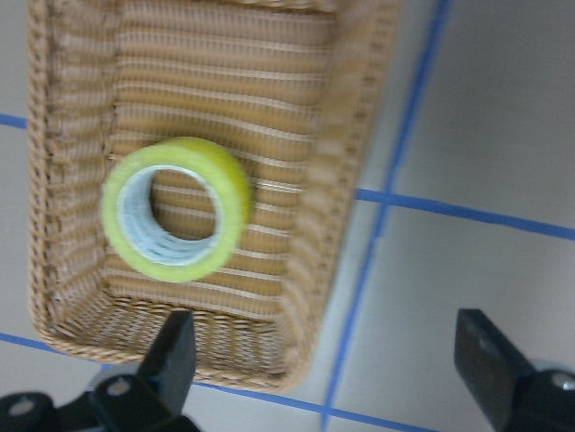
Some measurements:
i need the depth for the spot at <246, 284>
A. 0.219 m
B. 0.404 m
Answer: B
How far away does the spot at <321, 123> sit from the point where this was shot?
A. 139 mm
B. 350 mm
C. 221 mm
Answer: B
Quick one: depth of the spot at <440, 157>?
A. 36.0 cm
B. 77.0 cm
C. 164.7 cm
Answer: A
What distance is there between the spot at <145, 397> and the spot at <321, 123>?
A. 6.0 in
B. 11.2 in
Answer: B
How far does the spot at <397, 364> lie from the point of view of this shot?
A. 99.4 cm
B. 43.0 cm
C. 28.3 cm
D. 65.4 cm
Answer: B
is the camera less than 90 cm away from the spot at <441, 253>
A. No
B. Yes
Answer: B
